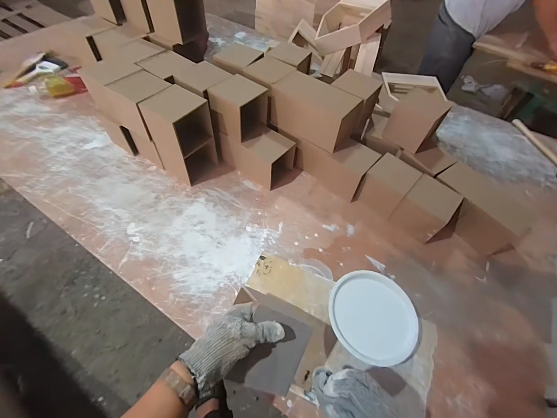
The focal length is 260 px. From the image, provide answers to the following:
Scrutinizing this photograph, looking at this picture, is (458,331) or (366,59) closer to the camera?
(458,331)

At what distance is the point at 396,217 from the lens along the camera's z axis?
67.5 centimetres

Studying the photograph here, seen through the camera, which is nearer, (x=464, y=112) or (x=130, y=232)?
(x=130, y=232)

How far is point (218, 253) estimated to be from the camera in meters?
0.64

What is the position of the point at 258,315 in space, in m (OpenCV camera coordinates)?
(-0.030, 0.159, 0.399)

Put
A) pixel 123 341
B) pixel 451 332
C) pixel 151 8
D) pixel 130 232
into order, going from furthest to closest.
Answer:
1. pixel 123 341
2. pixel 151 8
3. pixel 130 232
4. pixel 451 332

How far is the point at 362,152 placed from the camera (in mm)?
707

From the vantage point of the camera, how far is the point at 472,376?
512 millimetres

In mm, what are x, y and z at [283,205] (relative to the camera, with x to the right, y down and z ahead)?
(14, -11, 729)

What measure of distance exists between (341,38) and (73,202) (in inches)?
38.22

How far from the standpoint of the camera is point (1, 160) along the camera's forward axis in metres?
0.76

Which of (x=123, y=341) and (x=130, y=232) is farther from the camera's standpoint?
(x=123, y=341)

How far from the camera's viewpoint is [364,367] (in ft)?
1.71

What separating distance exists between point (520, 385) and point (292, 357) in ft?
1.51

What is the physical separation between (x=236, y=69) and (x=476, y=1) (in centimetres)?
133.5

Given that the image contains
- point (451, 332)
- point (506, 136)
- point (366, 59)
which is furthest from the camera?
point (506, 136)

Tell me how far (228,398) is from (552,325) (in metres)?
1.03

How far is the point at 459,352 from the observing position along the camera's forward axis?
0.54 metres

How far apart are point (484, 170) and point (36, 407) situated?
71.64 inches

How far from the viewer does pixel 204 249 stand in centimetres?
64.0

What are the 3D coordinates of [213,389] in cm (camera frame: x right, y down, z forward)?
(-25.1, 69.5, 103.8)

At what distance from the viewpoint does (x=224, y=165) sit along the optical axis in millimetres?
798

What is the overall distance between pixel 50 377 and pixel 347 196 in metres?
1.34
